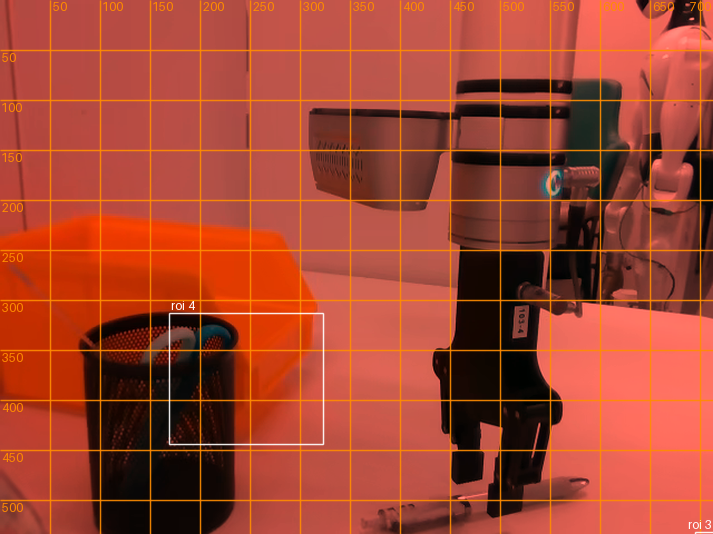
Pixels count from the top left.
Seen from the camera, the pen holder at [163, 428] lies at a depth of 34.8 centimetres.
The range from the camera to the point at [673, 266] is 179.2 centimetres.
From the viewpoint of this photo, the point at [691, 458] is 47.2 centimetres away.
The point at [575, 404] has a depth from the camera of 54.7 centimetres.
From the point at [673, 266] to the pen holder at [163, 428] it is 172.7 centimetres.
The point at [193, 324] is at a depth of 40.7 centimetres.
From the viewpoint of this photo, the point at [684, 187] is 170.8 centimetres away.
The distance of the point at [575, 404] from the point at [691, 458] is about 9.6 centimetres.
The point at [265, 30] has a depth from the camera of 85.2 centimetres.
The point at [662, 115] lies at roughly 176.9 centimetres from the camera.
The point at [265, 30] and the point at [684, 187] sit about 127.5 centimetres from each other.
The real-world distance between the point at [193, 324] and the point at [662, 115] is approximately 169.0 centimetres.
